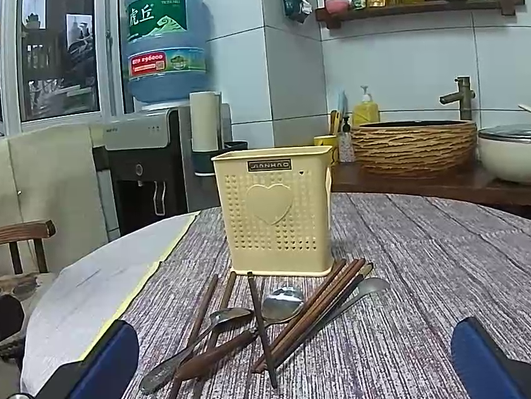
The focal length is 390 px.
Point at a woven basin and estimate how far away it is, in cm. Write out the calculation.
Pixel: (385, 145)
Endpoints: (414, 121), (414, 172)
Size in the image = 172 - 121 = 51 px
Physical size ~ 13.3 cm
Depth = focal length * physical size / size in the image = 390 * 13.3 / 51 = 101.7 cm
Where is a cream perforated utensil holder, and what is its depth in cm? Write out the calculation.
Pixel: (273, 192)
Endpoints: (271, 149), (273, 275)
Size in the image = sqrt((273 - 271)**2 + (275 - 149)**2) = 126 px
Physical size ~ 16.1 cm
Depth = focal length * physical size / size in the image = 390 * 16.1 / 126 = 49.8 cm
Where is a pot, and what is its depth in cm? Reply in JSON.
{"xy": [522, 154], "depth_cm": 79.4}
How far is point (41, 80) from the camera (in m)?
1.017
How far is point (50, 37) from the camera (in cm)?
102.4
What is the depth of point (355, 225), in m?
0.670
